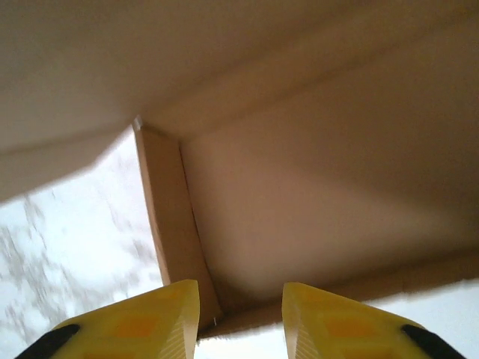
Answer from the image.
Query: In the wrist image, what vertical offset does the plain brown cardboard paper box at pixel (x=308, y=134) have from the end effector's pointing axis (m)?
Result: Target offset 0.009 m up.
Query: Which way, and how far, should the hand shift sideways to be centered on the plain brown cardboard paper box at pixel (x=308, y=134) (m)?
Result: 0.052 m to the right.
Query: how far do the fingers have to go forward to get to the plain brown cardboard paper box at pixel (x=308, y=134)
Answer in m.
Result: Around 0.155 m to go.
